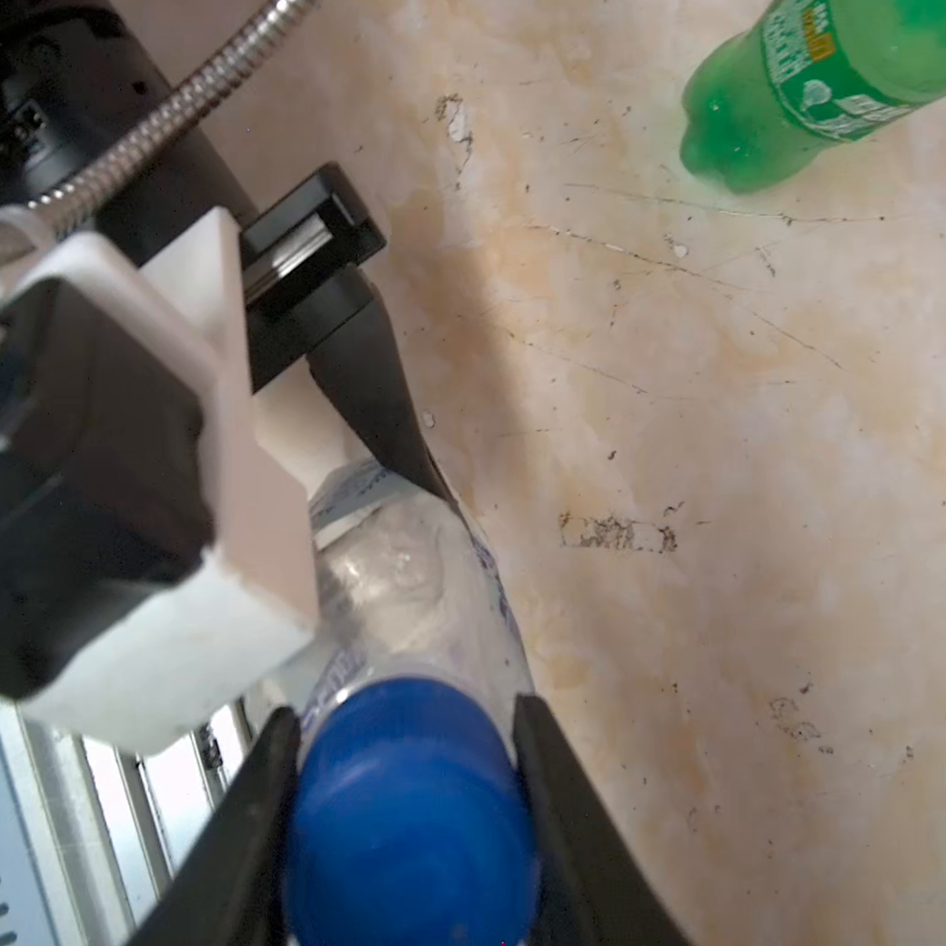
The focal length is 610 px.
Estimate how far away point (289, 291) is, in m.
0.136
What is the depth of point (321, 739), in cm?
8.0
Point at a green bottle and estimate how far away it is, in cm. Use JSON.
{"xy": [897, 17], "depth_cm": 18.6}
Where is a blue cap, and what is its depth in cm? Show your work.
Pixel: (412, 870)
Endpoints: (293, 815), (528, 815)
Size in the image = 528 − 293 = 235 px
Actual size ≈ 2.8 cm
Distance = focal length × actual size / size in the image = 610 × 2.8 / 235 = 7.3 cm
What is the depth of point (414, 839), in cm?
7.0
